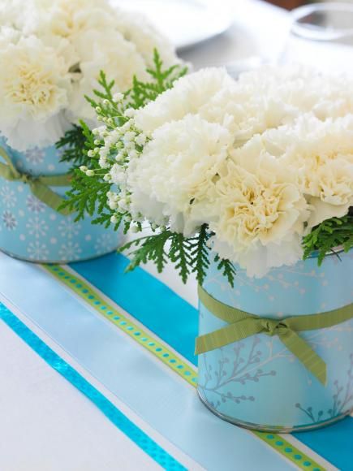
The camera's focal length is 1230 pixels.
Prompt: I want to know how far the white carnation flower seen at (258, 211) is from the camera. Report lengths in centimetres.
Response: roughly 66.5cm

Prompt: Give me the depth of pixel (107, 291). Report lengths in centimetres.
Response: roughly 88.8cm

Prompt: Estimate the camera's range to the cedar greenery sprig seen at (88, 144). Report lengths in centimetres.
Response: roughly 75.2cm

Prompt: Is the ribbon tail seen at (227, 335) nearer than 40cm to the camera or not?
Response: nope

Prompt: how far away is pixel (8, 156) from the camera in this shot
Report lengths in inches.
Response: roughly 34.9in

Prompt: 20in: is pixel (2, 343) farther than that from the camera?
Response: yep

